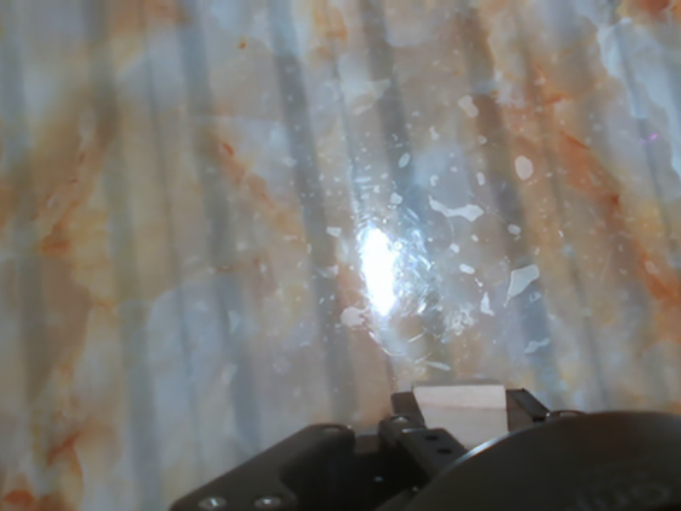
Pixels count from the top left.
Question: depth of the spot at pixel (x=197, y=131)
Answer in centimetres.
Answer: 31.0

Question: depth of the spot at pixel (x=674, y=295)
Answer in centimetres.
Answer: 28.6

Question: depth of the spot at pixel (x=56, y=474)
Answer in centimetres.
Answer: 28.9

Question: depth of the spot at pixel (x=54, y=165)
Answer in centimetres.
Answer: 31.2

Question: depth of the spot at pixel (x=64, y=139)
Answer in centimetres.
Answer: 31.3

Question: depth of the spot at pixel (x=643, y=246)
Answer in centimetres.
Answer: 29.0

